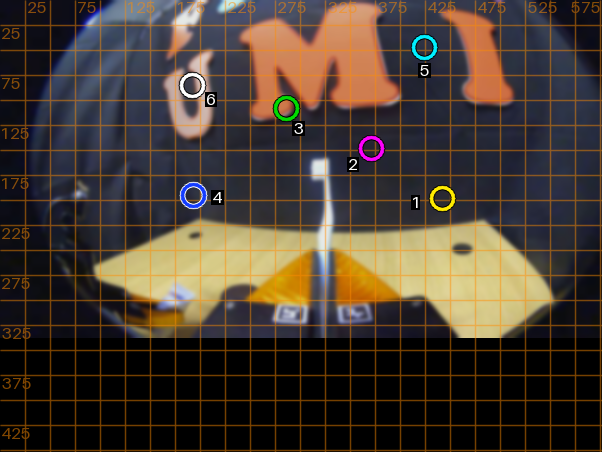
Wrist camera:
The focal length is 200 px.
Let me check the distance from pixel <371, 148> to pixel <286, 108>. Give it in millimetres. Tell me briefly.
About 226 millimetres apart.
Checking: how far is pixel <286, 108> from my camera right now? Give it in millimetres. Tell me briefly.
It's about 453 millimetres away.
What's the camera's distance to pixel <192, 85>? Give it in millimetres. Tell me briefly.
Its depth is about 526 millimetres.
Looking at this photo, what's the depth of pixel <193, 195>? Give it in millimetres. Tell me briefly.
That's 746 millimetres.
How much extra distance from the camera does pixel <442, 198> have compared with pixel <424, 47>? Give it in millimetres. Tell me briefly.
127 millimetres, approximately.
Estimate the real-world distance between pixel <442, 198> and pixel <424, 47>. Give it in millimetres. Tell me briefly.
About 417 millimetres.
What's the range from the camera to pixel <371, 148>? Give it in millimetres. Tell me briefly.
Estimated at 427 millimetres.
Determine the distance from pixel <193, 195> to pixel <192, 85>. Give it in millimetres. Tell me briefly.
Estimated: 494 millimetres.
